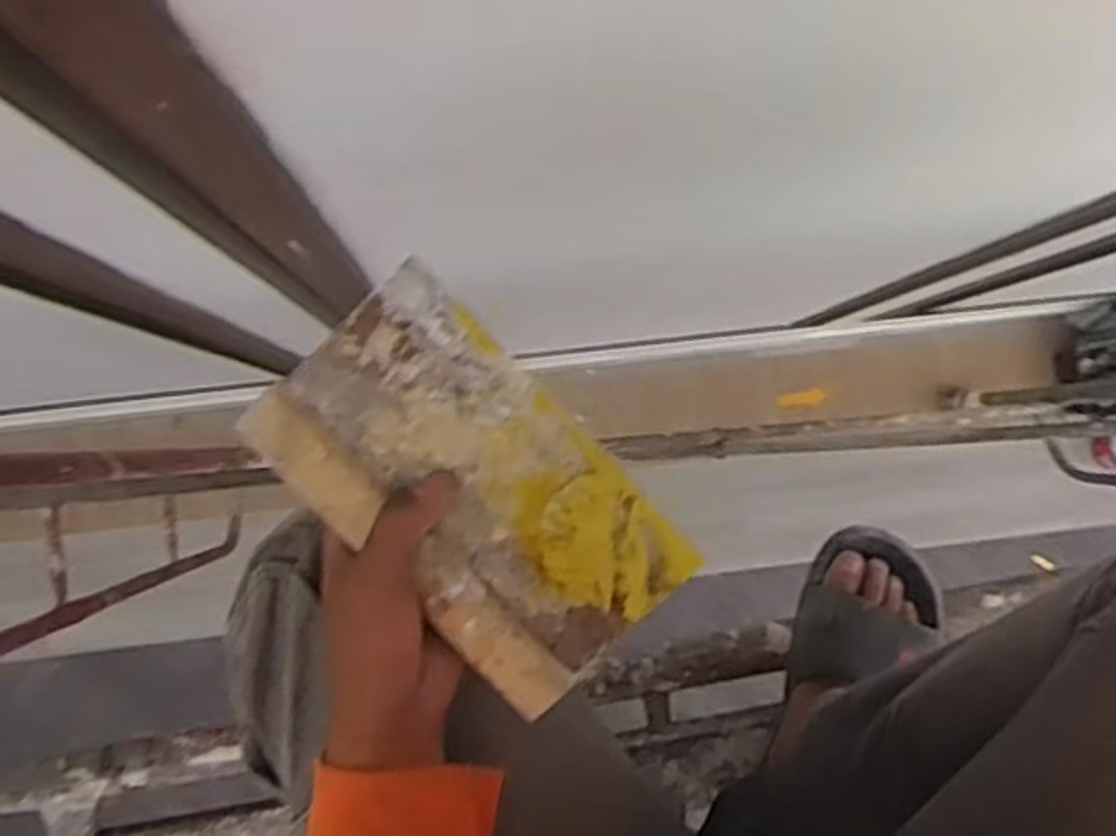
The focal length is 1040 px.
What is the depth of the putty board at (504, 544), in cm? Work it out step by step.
Edges: (326, 339), (616, 639)
True size ≈ 19.6 cm
Apparent size = √((616 - 326)² + (639 - 339)²) = 417 px
Distance from the camera = focal length · true size / apparent size = 1040 · 19.6 / 417 = 48.9 cm
